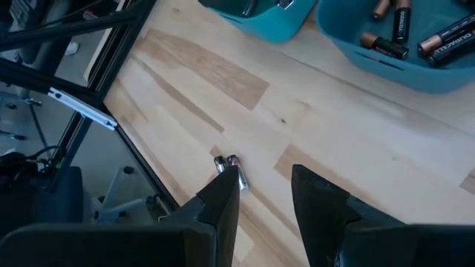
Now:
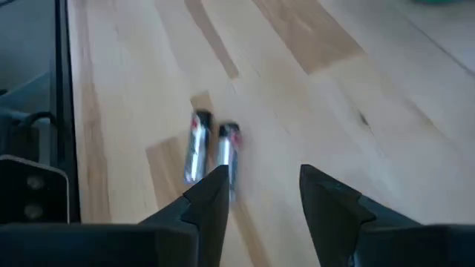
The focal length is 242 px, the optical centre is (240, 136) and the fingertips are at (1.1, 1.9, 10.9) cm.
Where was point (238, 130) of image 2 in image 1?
[235, 157]
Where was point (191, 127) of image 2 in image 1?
[216, 167]
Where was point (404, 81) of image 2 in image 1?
[292, 90]
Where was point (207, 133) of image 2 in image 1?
[224, 166]
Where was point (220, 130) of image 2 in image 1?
[228, 161]
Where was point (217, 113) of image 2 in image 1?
[224, 154]
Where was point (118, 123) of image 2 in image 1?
[186, 181]
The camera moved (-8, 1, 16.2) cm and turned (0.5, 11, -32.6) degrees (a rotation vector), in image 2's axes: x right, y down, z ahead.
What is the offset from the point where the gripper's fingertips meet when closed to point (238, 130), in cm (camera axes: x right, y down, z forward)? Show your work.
In image 1: (235, 157)
Lens distortion: small
Without the rotation = (235, 157) rotated by (-0.5, -11, 32.6) degrees = (179, 140)
Shift in x = 179 - 238 = -59 px
Pixels from centre = 179 - 240 = -61 px
Depth = (focal length * move right - pixels from centre * move ahead) / shift = (242 * (-8) - (-61) * 16.2) / (-59) = (-1936 - (-988.2)) / (-59) = -947.8 / (-59) = 16.1 cm
Right of the camera = (x - centre x) * depth / focal length = (238 - 240) * 16.1 / 242 = -0.1 cm
Down from the camera = (y - centre y) * depth / focal length = (130 - 136) * 16.1 / 242 = -0.4 cm
Offset = (right, down, depth) - fingertips = (-0.1, -0.4, 16.1) - (1.1, 1.9, 10.9) = (-1.2, -2.3, 5.2) cm
Between the fingers? no
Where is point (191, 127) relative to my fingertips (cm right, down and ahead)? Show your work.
In image 1: (216, 167)
Lens distortion: small
Without the rotation = (216, 167) rotated by (-0.5, -11, 32.6) degrees = (156, 139)
Shift in x = 156 - 191 = -35 px
Pixels from centre = 156 - 240 = -84 px
Depth = (focal length * move right - pixels from centre * move ahead) / shift = (242 * (-8) - (-84) * 16.2) / (-35) = (-1936 - (-1360.8)) / (-35) = -575.2 / (-35) = 16.4 cm
Right of the camera = (x - centre x) * depth / focal length = (191 - 240) * 16.4 / 242 = -3.3 cm
Down from the camera = (y - centre y) * depth / focal length = (127 - 136) * 16.4 / 242 = -0.6 cm
Offset = (right, down, depth) - fingertips = (-3.3, -0.6, 16.4) - (1.1, 1.9, 10.9) = (-4.4, -2.5, 5.5) cm
Between the fingers? no
